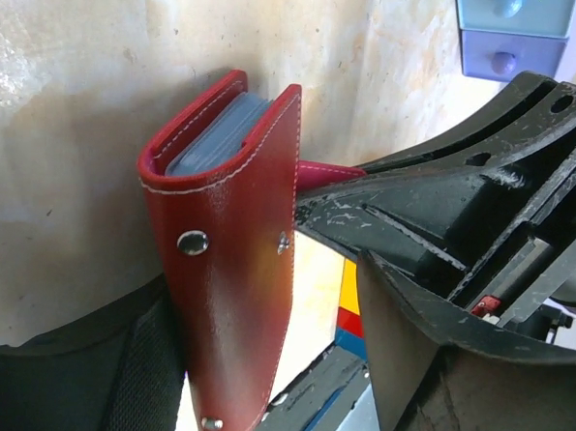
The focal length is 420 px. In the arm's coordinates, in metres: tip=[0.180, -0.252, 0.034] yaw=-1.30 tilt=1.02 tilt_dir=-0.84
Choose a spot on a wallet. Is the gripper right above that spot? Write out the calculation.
Wallet: pixel (206, 151)
Going straight down, the gripper lands at: (277, 261)
Offset right in the image ≈ -0.029 m
Offset up in the image ≈ 0.050 m
Image right, in the arm's axes = (cos(yaw), sin(yaw)) = (cos(-1.30), sin(-1.30)) = (0.267, -0.964)
Image up, in the arm's axes = (-sin(yaw), cos(yaw)) = (0.964, 0.267)
Move = offset right · image right + offset up · image up = -0.029 · (0.267, -0.964) + 0.050 · (0.964, 0.267) = (0.040, 0.041) m
New position = tip + move = (0.180, -0.252) + (0.040, 0.041) = (0.220, -0.211) m
Distance to move = √(0.040² + 0.041²) = 0.057 m
Lined up (within 0.02 m)? 0.057 ≥ 0.02, so no
